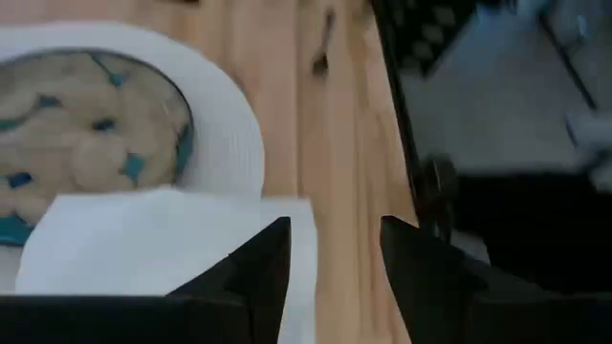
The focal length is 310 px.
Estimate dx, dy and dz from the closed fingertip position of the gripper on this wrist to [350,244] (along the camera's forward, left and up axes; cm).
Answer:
(21.8, -3.4, -5.4)

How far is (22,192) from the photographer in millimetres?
267

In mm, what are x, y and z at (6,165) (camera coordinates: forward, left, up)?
(275, 271, 8)

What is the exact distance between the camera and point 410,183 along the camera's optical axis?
0.38 metres

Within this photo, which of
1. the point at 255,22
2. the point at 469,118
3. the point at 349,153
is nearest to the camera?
the point at 349,153

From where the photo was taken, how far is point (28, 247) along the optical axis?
25.4 centimetres

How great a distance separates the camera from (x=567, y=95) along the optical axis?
1.77 meters

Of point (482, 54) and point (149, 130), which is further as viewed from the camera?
point (482, 54)

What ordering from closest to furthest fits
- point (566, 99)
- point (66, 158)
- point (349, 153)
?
point (66, 158) → point (349, 153) → point (566, 99)

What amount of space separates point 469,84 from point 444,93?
209mm

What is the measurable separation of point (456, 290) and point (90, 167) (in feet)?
1.09

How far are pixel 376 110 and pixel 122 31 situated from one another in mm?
347

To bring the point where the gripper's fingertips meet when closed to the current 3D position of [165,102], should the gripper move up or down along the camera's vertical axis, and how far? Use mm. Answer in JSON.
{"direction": "up", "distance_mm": 98}

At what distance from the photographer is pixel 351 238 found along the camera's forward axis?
0.33m

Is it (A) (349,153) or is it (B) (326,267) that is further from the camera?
(A) (349,153)

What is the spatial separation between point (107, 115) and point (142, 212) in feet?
0.39

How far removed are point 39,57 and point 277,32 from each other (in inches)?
11.42

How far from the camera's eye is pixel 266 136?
14.46 inches

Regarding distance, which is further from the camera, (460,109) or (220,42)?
(460,109)

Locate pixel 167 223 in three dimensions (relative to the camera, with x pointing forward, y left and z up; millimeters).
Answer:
(291, 133, -46)

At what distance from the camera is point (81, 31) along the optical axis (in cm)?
37.6

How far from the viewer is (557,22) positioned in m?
2.04

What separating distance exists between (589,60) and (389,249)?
2.62 m

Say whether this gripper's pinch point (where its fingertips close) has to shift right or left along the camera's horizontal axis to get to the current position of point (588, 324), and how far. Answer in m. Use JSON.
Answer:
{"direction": "right", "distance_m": 0.022}

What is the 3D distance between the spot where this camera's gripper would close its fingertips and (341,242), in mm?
225

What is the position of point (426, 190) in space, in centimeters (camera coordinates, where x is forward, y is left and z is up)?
(34.6, -13.3, -1.8)

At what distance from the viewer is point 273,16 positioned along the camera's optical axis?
1.568 feet
